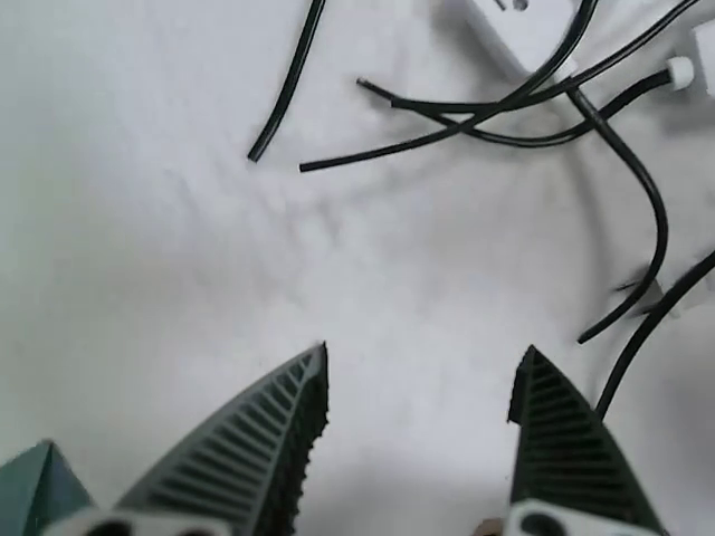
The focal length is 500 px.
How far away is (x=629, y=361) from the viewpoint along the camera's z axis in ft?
0.69

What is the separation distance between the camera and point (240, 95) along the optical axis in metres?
0.22

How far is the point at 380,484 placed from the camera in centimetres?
23.9

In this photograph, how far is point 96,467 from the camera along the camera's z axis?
25.7 centimetres

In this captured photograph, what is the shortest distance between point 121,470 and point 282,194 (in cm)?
16.3

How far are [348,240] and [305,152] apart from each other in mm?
43

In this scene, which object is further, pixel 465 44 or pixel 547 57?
pixel 465 44

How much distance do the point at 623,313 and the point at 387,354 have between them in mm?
100

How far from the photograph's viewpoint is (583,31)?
0.589 feet

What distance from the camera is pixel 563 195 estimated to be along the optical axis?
0.684 feet

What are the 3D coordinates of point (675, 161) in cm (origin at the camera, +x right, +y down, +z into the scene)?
(12.6, -4.3, 20.1)

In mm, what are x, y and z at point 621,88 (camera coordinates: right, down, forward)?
(104, -71, 200)

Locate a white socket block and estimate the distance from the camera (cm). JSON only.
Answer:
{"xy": [524, 27], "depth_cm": 18.3}

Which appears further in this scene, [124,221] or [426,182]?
[124,221]

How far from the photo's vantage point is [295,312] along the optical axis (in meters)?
0.23

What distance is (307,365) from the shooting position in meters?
0.12

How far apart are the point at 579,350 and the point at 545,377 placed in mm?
125

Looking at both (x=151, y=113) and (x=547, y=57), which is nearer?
(x=547, y=57)
